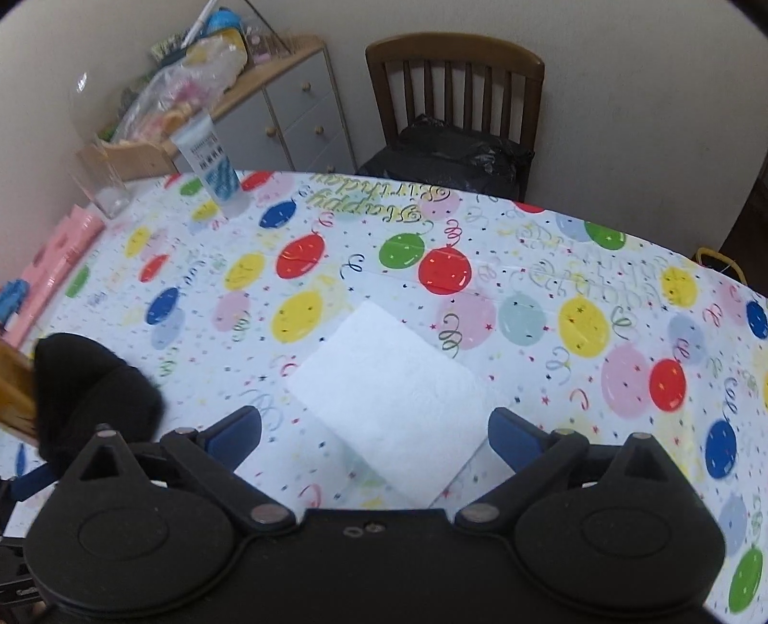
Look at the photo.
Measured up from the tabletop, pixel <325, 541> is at 15.9 centimetres.
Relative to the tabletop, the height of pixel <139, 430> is 2.0 centimetres.
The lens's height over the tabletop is 21.7 centimetres.
